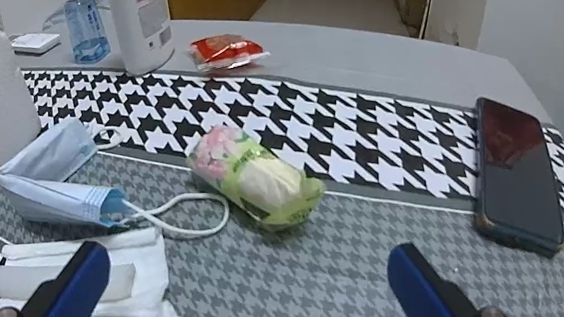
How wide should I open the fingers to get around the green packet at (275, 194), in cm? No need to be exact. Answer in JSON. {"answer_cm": 4}
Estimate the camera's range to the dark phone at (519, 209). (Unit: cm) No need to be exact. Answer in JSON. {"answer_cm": 17}
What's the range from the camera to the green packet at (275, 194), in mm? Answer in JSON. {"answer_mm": 172}
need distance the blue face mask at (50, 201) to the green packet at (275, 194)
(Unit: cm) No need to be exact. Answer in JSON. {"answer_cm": 13}
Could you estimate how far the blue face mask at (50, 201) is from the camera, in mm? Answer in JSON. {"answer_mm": 167}
